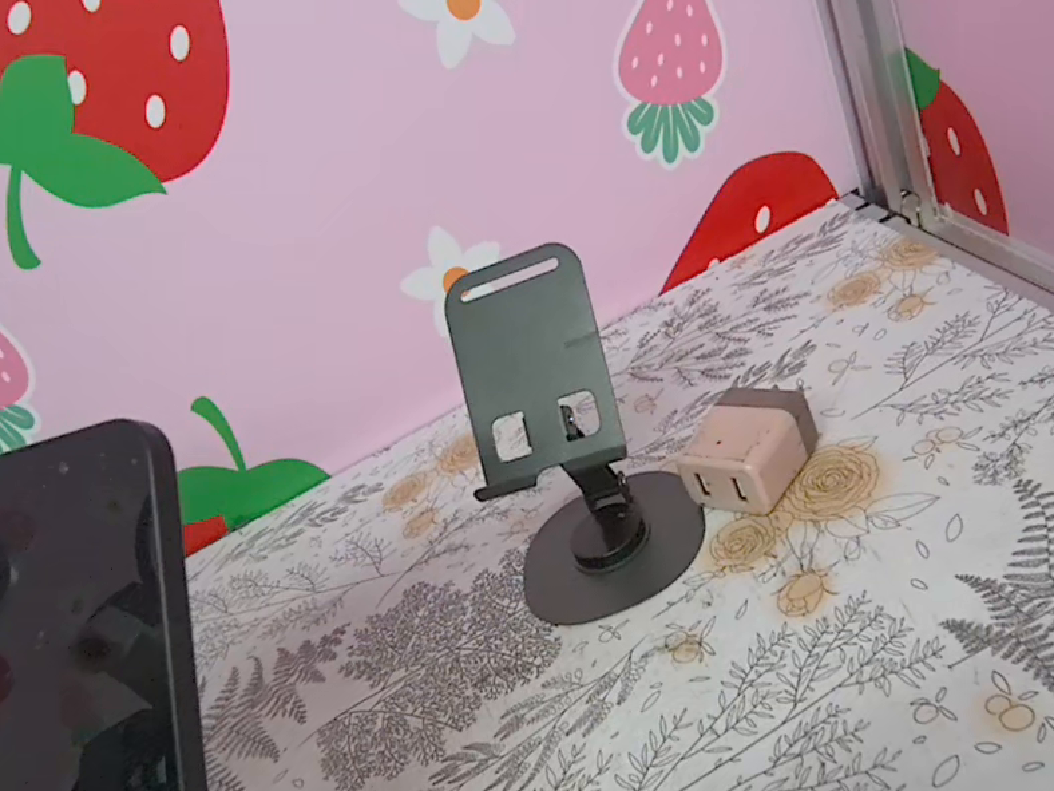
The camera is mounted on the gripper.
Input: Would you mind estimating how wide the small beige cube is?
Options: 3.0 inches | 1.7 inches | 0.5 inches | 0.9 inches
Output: 1.7 inches
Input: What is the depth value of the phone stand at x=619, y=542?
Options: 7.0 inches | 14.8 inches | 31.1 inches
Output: 14.8 inches
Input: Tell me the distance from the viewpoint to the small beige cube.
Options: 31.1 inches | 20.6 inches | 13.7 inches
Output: 13.7 inches
